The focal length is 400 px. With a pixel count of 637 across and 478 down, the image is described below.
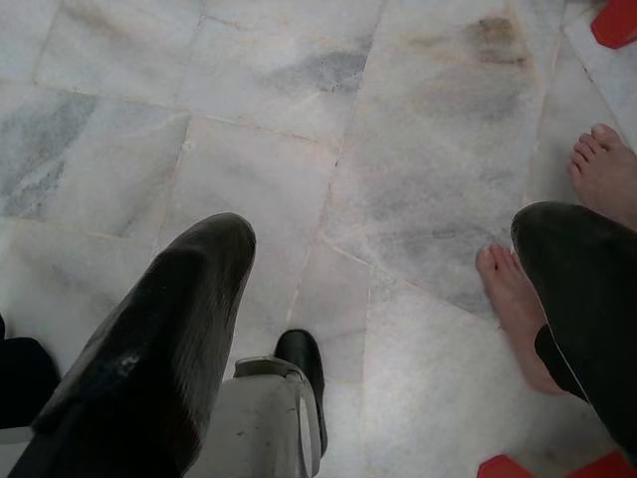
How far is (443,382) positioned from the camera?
0.612 meters

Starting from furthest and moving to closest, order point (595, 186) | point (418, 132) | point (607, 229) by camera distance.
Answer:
1. point (418, 132)
2. point (595, 186)
3. point (607, 229)

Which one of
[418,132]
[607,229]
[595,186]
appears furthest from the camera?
[418,132]

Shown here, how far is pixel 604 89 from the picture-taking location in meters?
0.680

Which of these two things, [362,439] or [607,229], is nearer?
[607,229]

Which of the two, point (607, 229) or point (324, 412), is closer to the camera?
point (607, 229)

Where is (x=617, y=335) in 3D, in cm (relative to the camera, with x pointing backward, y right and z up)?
(-6.7, 4.9, -1.7)

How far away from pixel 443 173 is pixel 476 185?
2.19 inches

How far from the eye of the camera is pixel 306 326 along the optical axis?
0.626 metres

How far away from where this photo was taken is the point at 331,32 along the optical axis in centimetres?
69.9

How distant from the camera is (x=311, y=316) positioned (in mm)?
626

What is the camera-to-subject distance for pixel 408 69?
68.5cm

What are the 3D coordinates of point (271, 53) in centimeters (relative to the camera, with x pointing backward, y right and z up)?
(-69.2, -8.5, 30.9)

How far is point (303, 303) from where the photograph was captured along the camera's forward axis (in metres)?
0.628

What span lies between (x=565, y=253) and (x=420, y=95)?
653 mm

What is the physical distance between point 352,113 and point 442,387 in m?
0.459

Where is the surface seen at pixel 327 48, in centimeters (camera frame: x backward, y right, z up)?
(-69.3, 1.3, 31.8)

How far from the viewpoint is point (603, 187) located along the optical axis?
567 mm

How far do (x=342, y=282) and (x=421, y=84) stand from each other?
359mm

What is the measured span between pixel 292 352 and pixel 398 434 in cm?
20.1

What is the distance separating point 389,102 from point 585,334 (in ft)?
2.128

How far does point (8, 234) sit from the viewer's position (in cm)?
63.6

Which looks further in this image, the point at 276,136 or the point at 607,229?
the point at 276,136
